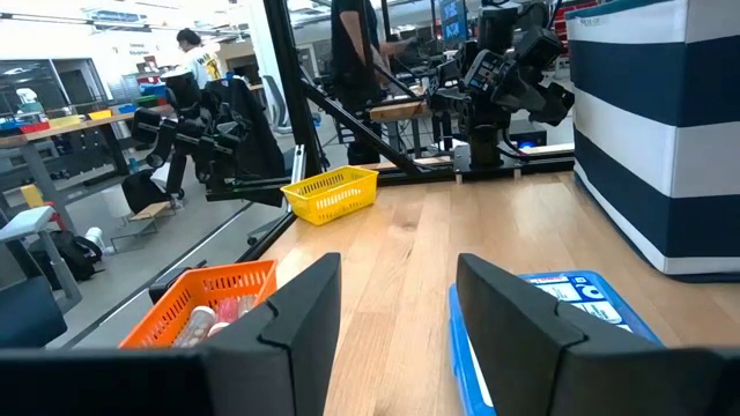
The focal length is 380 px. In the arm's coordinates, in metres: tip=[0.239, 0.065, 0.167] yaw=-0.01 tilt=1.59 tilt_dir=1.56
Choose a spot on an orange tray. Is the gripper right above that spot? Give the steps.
Orange tray: pixel (209, 284)
Where the gripper would land: below the image
Gap right in the image ≈ -0.221 m
Gap up in the image ≈ 0.277 m
Image right, in the arm's axes = (cos(yaw), sin(yaw)) = (cos(-0.01), sin(-0.01)) = (1.000, -0.010)
Image up, in the arm's axes = (-sin(yaw), cos(yaw)) = (0.010, 1.000)
Move = gap right × image right + gap up × image up = -0.221 × (1.000, -0.010) + 0.277 × (0.010, 1.000) = (-0.218, 0.279) m
New position = tip + move = (0.239, 0.065) + (-0.218, 0.279) = (0.021, 0.344) m
Length of the move = √((-0.218)² + 0.279²) = 0.354 m
Lined up (within 0.02 m)? 0.354 ≥ 0.02, so no
